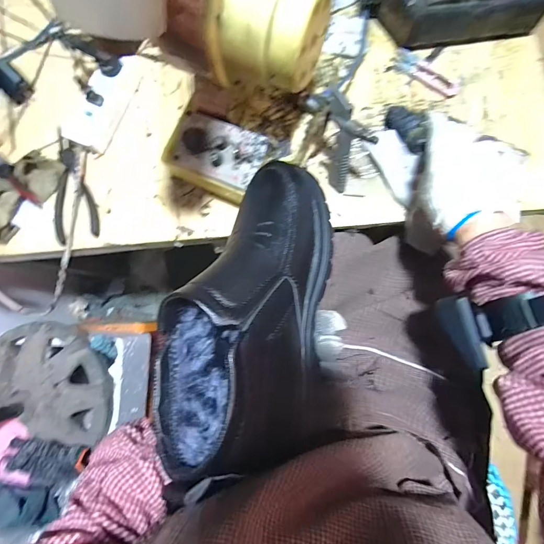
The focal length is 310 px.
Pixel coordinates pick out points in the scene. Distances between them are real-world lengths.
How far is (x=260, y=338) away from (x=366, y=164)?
1.065 feet

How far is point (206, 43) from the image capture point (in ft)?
0.93

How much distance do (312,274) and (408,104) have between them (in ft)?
1.04

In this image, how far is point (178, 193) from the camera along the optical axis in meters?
0.46

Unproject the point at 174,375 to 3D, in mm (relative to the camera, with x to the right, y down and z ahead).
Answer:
(-74, 79, 240)

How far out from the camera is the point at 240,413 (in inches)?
7.69

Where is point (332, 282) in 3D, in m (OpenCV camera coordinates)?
(0.082, 0.014, 0.425)

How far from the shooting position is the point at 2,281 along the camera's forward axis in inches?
26.35

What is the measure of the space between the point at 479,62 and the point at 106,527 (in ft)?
2.23

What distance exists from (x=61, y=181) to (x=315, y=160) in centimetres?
38.4

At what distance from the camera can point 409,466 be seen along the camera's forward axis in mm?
278

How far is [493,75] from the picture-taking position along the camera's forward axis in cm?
42.9

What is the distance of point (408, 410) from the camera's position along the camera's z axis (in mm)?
365

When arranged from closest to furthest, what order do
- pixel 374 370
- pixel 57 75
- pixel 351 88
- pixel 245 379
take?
1. pixel 245 379
2. pixel 374 370
3. pixel 351 88
4. pixel 57 75

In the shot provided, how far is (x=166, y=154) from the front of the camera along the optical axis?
41.3 centimetres

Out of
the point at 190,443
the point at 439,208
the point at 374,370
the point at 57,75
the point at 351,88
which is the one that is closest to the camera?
the point at 190,443

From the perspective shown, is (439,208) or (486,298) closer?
(486,298)

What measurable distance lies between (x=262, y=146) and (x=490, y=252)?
10.25 inches

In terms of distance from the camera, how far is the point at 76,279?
0.88 meters

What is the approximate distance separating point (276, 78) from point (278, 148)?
0.10 meters

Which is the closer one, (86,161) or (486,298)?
(486,298)

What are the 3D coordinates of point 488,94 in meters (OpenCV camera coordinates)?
(0.296, -0.244, 0.431)

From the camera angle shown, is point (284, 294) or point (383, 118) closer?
point (284, 294)
